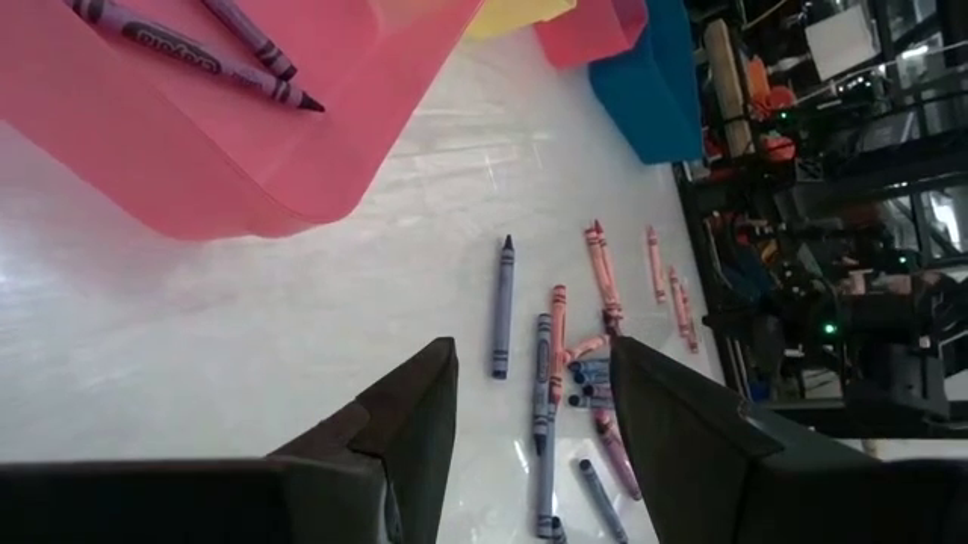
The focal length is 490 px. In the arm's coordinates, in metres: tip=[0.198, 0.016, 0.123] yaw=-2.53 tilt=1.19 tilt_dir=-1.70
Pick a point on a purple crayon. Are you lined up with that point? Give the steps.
Purple crayon: pixel (217, 62)
Spot straight below the gripper: (229, 402)
Offset right in the image: about -0.038 m
Offset up in the image: about 0.110 m
Image right, in the arm's axes = (cos(yaw), sin(yaw)) = (cos(-2.53), sin(-2.53)) = (-0.819, -0.574)
Image up, in the arm's axes = (-sin(yaw), cos(yaw)) = (0.574, -0.819)
Move = offset right * image right + offset up * image up = -0.038 * (-0.819, -0.574) + 0.110 * (0.574, -0.819) = (0.094, -0.068) m
New position = tip + move = (0.198, 0.016) + (0.094, -0.068) = (0.292, -0.052) m
Distance to move = sqrt(0.094^2 + (-0.068)^2) = 0.116 m
Lined up (within 0.02 m)? 0.116 >= 0.02, so no
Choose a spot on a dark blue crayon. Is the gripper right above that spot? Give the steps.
Dark blue crayon: pixel (596, 490)
Spot straight below the gripper: (229, 402)
Offset right in the image: about 0.276 m
Offset up in the image: about -0.030 m
Image right, in the arm's axes = (cos(yaw), sin(yaw)) = (cos(-2.53), sin(-2.53)) = (-0.819, -0.574)
Image up, in the arm's axes = (-sin(yaw), cos(yaw)) = (0.574, -0.819)
Move = offset right * image right + offset up * image up = 0.276 * (-0.819, -0.574) + (-0.030) * (0.574, -0.819) = (-0.243, -0.134) m
New position = tip + move = (0.198, 0.016) + (-0.243, -0.134) = (-0.045, -0.118) m
Distance to move = sqrt((-0.243)^2 + (-0.134)^2) = 0.277 m
Lined up (within 0.02 m)? 0.277 >= 0.02, so no
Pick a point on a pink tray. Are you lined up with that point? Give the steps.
Pink tray: pixel (220, 165)
Spot straight below the gripper: (229, 402)
Offset right in the image: about -0.051 m
Offset up in the image: about 0.040 m
Image right, in the arm's axes = (cos(yaw), sin(yaw)) = (cos(-2.53), sin(-2.53)) = (-0.819, -0.574)
Image up, in the arm's axes = (-sin(yaw), cos(yaw)) = (0.574, -0.819)
Move = offset right * image right + offset up * image up = -0.051 * (-0.819, -0.574) + 0.040 * (0.574, -0.819) = (0.065, -0.003) m
New position = tip + move = (0.198, 0.016) + (0.065, -0.003) = (0.263, 0.013) m
Distance to move = sqrt(0.065^2 + (-0.003)^2) = 0.065 m
Lined up (within 0.02 m)? 0.065 >= 0.02, so no
